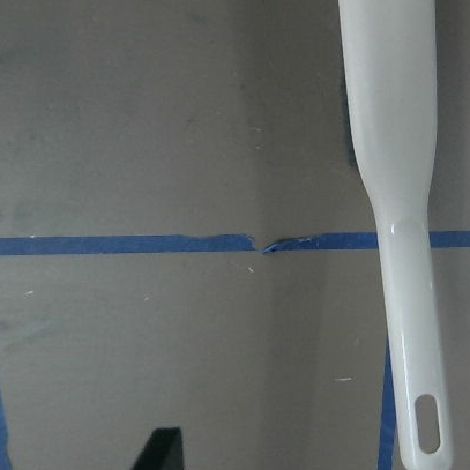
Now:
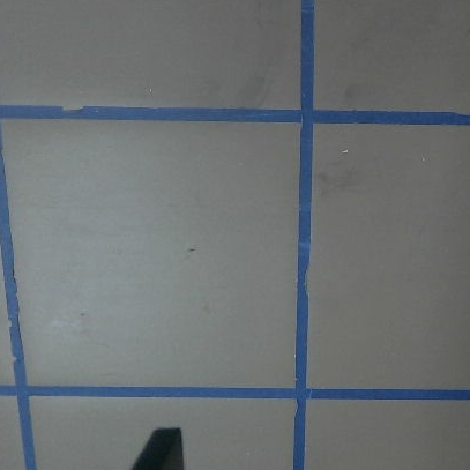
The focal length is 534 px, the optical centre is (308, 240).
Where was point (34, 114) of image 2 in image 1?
out of view
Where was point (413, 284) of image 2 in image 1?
hidden
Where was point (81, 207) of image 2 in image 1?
out of view
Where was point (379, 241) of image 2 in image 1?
[101, 403]
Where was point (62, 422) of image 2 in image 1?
out of view
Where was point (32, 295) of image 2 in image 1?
out of view
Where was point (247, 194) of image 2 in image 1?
out of view
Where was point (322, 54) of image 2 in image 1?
out of view
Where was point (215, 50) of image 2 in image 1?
out of view
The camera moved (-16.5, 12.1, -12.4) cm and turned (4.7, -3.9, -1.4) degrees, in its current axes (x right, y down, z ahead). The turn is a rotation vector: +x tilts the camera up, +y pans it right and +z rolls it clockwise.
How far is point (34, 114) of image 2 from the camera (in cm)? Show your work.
Same point in image 1: out of view, so can't triangulate
Estimated depth: about 41.6 cm
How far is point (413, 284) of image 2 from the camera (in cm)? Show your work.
Same point in image 1: hidden, so can't triangulate
Estimated depth: about 45.3 cm
